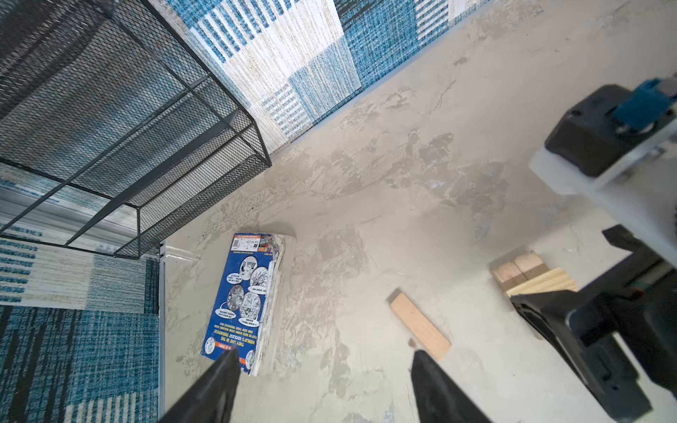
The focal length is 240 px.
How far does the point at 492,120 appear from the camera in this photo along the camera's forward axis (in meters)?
0.368

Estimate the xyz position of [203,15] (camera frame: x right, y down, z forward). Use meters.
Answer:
(-0.178, -0.258, 0.348)

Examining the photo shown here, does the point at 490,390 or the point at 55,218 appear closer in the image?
the point at 490,390

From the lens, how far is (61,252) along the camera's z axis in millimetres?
456

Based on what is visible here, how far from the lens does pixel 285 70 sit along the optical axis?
17.55 inches

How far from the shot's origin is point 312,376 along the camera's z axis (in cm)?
33.1

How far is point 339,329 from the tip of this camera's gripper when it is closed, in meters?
0.274

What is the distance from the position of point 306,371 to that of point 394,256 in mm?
198

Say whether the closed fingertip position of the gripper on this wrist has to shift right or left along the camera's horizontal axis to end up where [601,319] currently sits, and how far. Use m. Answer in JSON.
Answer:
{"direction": "right", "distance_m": 0.143}

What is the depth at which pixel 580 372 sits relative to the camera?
134 millimetres

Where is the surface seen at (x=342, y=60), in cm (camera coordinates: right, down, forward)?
(3.4, -26.6, 47.1)

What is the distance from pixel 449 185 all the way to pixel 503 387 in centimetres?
23.3

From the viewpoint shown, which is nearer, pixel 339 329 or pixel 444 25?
pixel 339 329

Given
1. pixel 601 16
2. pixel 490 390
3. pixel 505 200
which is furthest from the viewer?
pixel 601 16

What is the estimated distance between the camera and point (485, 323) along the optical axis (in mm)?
279

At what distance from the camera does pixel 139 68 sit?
0.362 m

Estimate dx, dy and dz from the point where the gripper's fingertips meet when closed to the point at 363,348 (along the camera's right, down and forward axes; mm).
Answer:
(52, 130, 225)

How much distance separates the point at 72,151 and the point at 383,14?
1.944 feet

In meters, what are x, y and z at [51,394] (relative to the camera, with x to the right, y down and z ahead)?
(-0.412, 0.270, 0.357)

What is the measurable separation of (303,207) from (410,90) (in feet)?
0.965

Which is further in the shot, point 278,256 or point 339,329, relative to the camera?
point 278,256

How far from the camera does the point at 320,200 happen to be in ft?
1.446

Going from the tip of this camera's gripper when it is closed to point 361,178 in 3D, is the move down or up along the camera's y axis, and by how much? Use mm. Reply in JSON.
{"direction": "up", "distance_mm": 93}

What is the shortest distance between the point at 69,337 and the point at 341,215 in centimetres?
50.4

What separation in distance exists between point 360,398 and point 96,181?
572 millimetres

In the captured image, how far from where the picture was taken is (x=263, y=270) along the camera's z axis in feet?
1.296

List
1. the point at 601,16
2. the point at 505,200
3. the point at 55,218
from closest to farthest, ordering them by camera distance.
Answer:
the point at 505,200
the point at 601,16
the point at 55,218
